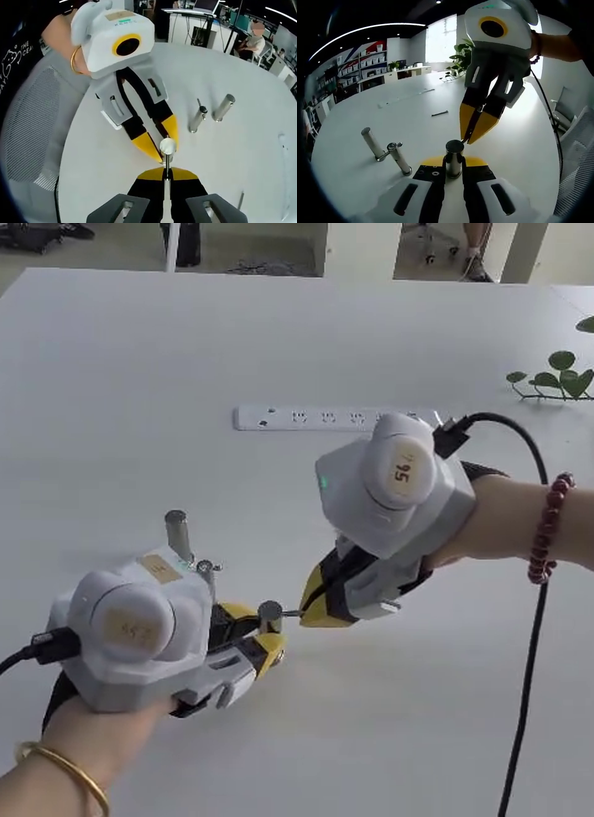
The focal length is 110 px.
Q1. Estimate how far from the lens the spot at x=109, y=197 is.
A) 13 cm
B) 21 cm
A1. A) 13 cm

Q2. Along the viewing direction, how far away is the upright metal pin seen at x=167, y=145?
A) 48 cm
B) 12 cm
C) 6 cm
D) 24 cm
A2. B) 12 cm

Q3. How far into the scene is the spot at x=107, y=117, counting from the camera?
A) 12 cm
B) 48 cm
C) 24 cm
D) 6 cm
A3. A) 12 cm

